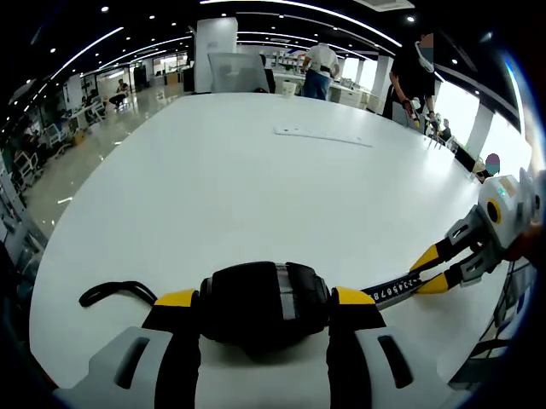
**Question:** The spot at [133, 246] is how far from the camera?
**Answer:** 175 millimetres

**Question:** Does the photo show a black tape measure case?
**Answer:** yes

